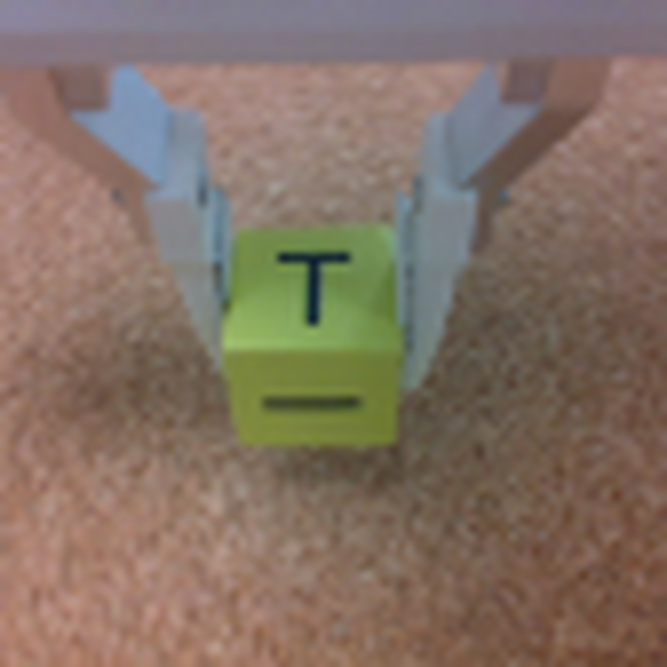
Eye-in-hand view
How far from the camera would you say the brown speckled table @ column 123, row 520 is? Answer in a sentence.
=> In this image, the depth of the brown speckled table @ column 123, row 520 is roughly 214 millimetres.
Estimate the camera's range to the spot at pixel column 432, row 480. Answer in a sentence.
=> The range from the camera to the spot at pixel column 432, row 480 is 213 millimetres.
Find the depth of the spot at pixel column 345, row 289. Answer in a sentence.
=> The distance from the camera to the spot at pixel column 345, row 289 is 192 millimetres.
